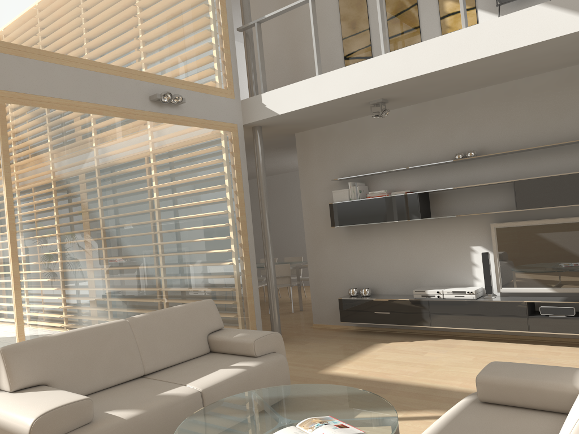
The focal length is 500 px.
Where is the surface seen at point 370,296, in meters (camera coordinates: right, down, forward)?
(0.99, 0.98, 6.15)

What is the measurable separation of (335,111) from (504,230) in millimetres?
2277

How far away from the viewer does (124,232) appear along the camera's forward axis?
469 cm

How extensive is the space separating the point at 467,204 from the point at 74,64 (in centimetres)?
421

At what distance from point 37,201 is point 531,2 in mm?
5034

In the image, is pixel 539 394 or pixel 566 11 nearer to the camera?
pixel 539 394

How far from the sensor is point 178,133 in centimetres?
531

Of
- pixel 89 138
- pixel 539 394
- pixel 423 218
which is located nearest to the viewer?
pixel 539 394

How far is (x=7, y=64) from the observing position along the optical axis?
400cm

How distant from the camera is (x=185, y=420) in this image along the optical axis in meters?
2.86

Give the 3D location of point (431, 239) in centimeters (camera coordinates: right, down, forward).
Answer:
(165, 26, 583)

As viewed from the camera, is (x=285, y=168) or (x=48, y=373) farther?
(x=285, y=168)

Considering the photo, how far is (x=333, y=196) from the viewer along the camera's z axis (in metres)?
6.30

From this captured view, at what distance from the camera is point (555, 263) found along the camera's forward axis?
495 centimetres

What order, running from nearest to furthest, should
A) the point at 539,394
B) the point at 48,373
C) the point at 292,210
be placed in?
the point at 539,394, the point at 48,373, the point at 292,210

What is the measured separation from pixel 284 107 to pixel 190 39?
1.27m

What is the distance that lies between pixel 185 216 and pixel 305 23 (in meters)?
3.31

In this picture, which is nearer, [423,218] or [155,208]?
[155,208]

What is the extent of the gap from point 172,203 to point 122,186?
59cm

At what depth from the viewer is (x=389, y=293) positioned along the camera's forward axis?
6192 mm

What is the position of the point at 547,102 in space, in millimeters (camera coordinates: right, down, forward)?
(2575, -1145, 5012)

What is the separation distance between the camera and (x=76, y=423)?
2.74 m

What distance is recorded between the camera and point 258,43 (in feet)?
19.5
